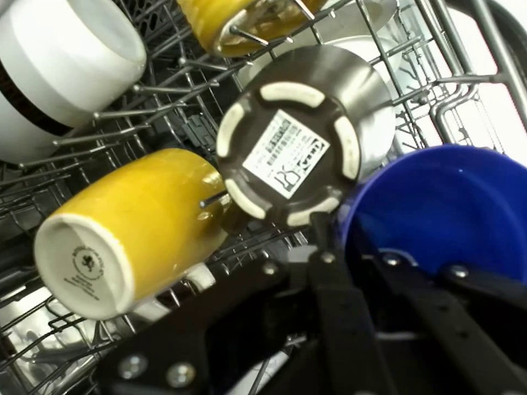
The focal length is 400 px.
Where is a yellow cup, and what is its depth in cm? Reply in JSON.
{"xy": [133, 230], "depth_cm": 19.3}
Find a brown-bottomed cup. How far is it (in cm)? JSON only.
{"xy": [292, 159], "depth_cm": 16.9}
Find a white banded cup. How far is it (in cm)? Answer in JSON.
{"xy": [44, 77], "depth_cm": 23.9}
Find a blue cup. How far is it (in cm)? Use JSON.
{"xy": [467, 214], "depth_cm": 17.7}
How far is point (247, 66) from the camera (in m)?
0.264
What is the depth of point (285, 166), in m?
0.170
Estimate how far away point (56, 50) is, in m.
0.234
